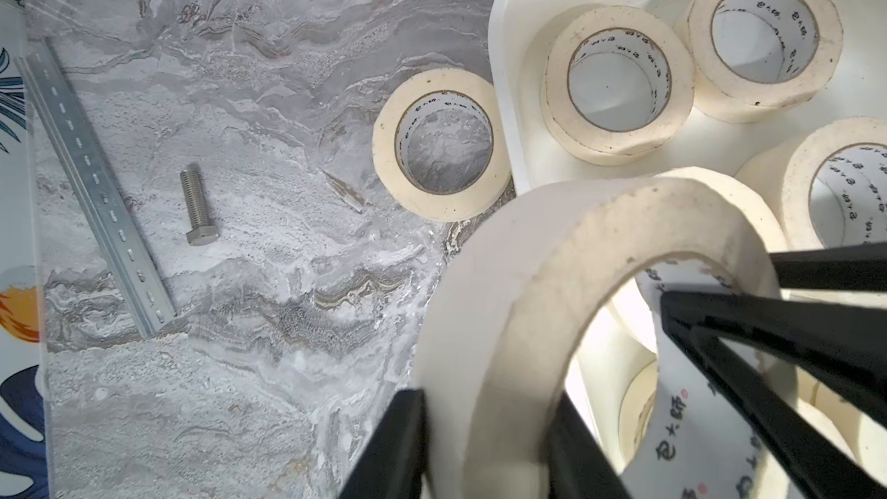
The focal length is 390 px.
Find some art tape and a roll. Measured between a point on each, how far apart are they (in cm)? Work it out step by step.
Art tape: pixel (758, 31), depth ~ 34.3 cm
Roll: pixel (438, 90), depth ~ 31.9 cm
Gap in the image plane ~ 28.2 cm
Depth gap = 34.3 - 31.9 = 2.4 cm
Total distance = sqrt(gap in the image plane**2 + depth gap**2) = sqrt(28.2**2 + 2.4**2) = 28.3 cm
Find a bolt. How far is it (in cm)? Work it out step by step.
Position in the image: (204, 231)
Edges: (181, 171), (205, 244)
Span in the image = sqrt((205 - 181)**2 + (244 - 171)**2) = 77 px
Real span ~ 6.8 cm
Depth = focal length * real span / span in the image = 390 * 6.8 / 77 = 34.4 cm
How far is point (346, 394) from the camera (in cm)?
32.4
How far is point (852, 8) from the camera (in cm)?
32.0
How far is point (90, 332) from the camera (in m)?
0.347
